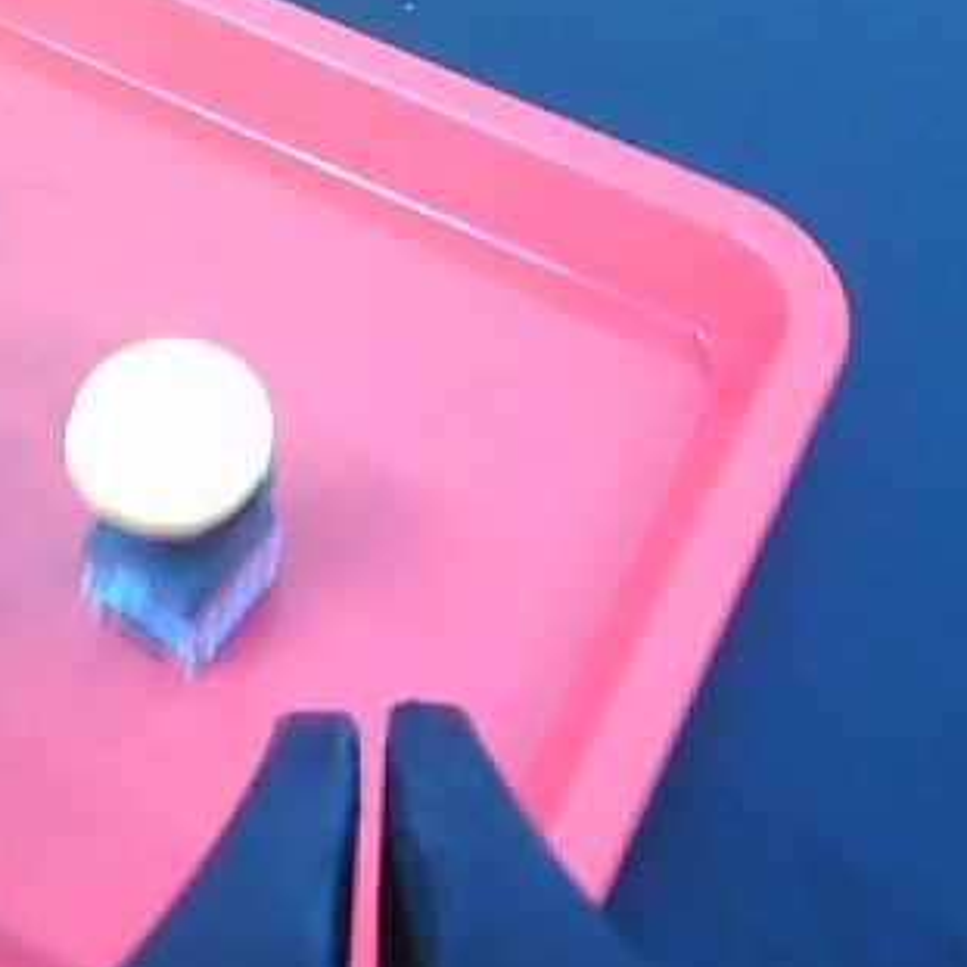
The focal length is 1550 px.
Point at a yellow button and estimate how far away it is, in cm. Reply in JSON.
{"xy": [172, 418], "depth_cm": 29.3}
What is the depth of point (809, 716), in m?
0.35
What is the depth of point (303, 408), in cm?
38.4
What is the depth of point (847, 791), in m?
0.34
